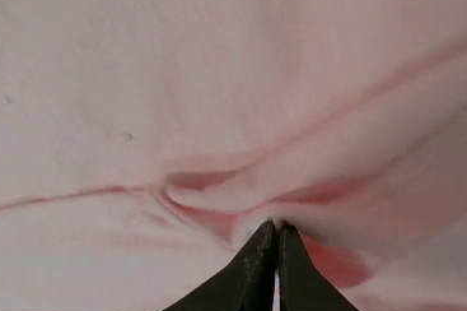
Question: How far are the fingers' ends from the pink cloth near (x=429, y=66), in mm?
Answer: 64 mm

